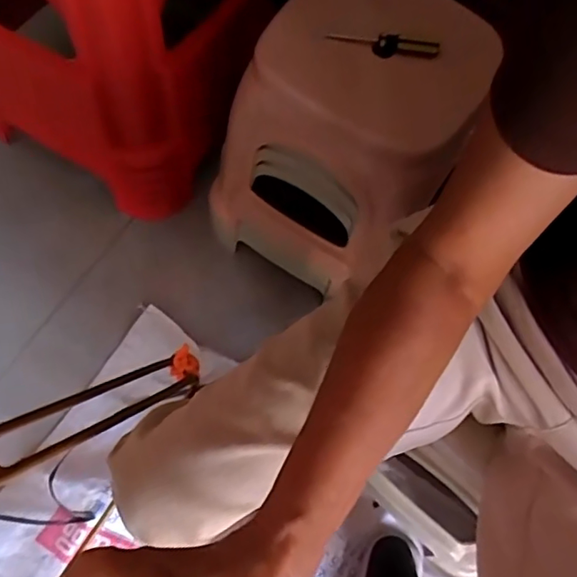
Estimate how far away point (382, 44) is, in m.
0.632
